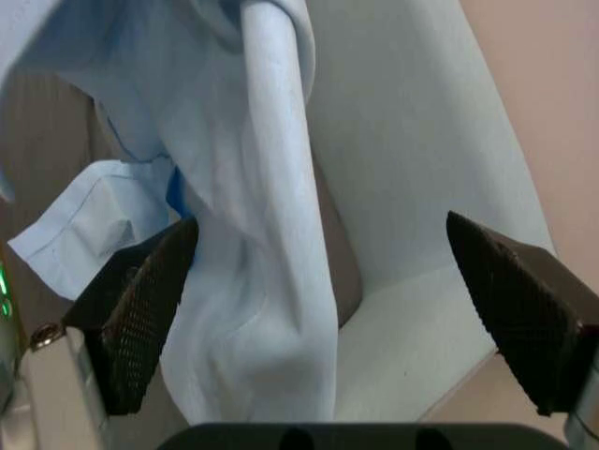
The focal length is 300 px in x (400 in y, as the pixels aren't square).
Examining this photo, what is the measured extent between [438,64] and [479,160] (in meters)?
0.158

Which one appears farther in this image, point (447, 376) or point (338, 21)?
point (338, 21)

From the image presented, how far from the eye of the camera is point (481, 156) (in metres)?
0.559

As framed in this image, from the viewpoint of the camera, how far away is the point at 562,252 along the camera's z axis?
604 millimetres

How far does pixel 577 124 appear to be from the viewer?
1.783 ft

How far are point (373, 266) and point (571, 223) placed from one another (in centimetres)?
39.5

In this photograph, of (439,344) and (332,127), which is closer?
(439,344)

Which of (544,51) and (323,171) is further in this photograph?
(323,171)

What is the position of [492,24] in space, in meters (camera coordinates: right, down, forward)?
(0.391, -0.300, 0.600)

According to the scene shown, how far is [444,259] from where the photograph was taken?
2.022 ft

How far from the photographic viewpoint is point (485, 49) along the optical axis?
618mm

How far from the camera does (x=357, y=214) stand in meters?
0.778

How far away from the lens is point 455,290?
0.537 metres

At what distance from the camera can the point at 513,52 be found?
0.586 meters

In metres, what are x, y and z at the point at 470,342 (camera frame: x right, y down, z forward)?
(0.275, 0.138, 0.477)

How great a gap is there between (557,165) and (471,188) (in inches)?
6.89

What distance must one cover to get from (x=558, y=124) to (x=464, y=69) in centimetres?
19.0

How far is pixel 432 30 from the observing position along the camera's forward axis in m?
0.577

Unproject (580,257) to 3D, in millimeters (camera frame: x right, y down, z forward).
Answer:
(553, 46, 585)

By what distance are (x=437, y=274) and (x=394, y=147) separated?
8.69 inches

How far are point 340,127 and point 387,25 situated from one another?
0.201 m
